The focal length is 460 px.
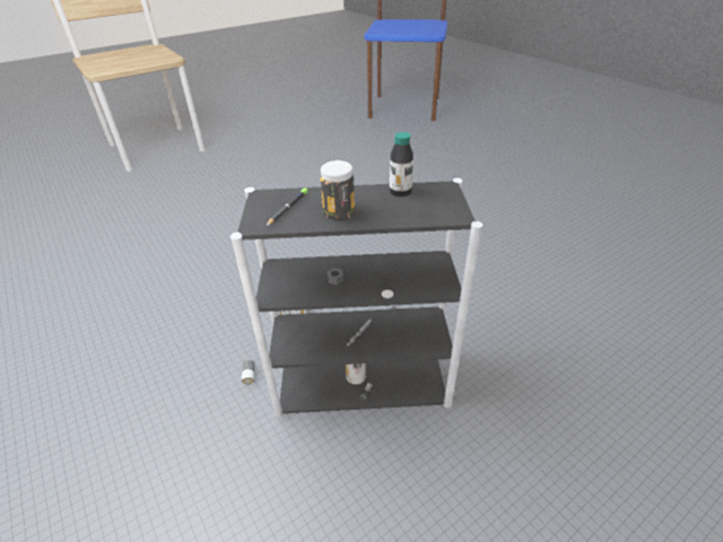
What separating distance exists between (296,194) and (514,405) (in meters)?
0.777

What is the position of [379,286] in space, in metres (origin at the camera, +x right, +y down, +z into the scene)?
(0.038, 0.033, 0.991)

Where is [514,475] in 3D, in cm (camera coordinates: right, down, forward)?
(35.1, 47.0, 104.5)

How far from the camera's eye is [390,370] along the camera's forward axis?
50.06 inches

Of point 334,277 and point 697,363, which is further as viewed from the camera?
point 697,363

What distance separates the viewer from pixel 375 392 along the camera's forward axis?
1.217 m

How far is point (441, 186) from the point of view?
95.0 cm

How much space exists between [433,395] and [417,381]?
2.39 inches

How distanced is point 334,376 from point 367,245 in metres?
0.634

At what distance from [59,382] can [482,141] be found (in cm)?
216.5

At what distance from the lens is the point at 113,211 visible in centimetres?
199.0

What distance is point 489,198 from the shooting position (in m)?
2.004

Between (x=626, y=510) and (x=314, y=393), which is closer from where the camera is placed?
(x=626, y=510)

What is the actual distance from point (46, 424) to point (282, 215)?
0.884 meters

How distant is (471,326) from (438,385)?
0.855 ft

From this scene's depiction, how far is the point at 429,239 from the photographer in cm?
177.0

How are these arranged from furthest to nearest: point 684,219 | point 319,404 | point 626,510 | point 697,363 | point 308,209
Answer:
point 684,219, point 697,363, point 319,404, point 626,510, point 308,209

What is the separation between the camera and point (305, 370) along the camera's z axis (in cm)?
127.8

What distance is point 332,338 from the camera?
3.688 feet

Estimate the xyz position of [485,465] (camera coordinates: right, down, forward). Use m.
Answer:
(0.289, 0.455, 1.065)

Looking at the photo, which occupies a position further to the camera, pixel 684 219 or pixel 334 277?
pixel 684 219

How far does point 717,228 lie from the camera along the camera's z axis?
1784 millimetres

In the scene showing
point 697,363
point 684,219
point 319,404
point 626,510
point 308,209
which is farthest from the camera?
point 684,219
